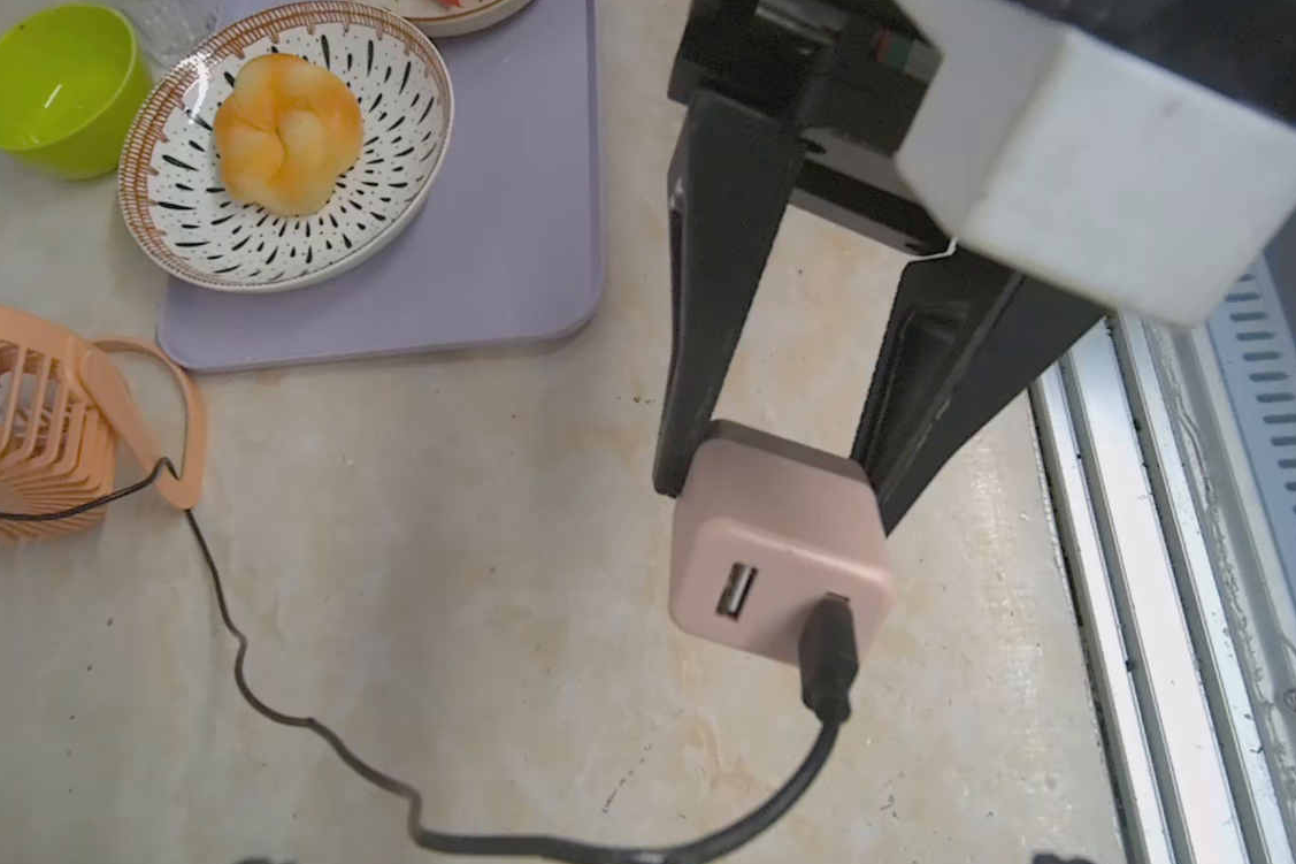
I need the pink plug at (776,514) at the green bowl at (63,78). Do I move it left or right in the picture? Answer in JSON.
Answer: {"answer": "left"}
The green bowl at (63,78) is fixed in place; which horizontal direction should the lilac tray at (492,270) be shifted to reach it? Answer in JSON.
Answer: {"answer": "left"}
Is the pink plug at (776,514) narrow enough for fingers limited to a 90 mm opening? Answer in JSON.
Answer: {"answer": true}
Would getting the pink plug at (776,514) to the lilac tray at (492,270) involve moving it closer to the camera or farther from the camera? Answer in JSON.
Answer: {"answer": "farther"}
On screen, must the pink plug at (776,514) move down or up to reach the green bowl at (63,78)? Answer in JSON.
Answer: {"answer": "up"}
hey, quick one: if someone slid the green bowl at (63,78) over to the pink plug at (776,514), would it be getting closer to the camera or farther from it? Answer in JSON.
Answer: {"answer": "closer"}
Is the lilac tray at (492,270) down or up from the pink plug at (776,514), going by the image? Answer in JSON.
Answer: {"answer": "up"}
